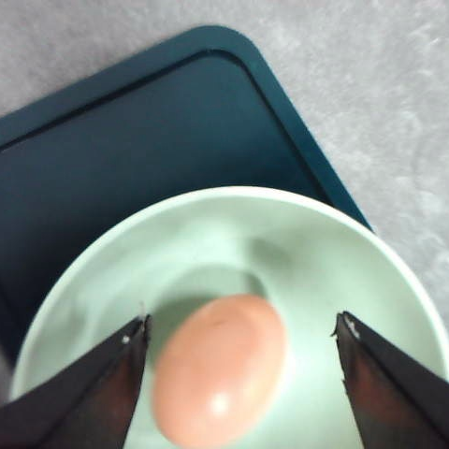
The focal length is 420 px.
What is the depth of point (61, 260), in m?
0.188
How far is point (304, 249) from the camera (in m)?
0.169
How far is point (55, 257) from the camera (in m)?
0.188
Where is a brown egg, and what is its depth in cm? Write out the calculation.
Position in the image: (218, 369)
Edge pixels: (166, 344), (271, 397)
Span in the image = √((271 - 166)² + (397 - 344)²) = 118 px
Physical span ≈ 4.4 cm
Distance from the camera = focal length · physical span / span in the image = 420 · 4.4 / 118 = 15.7 cm
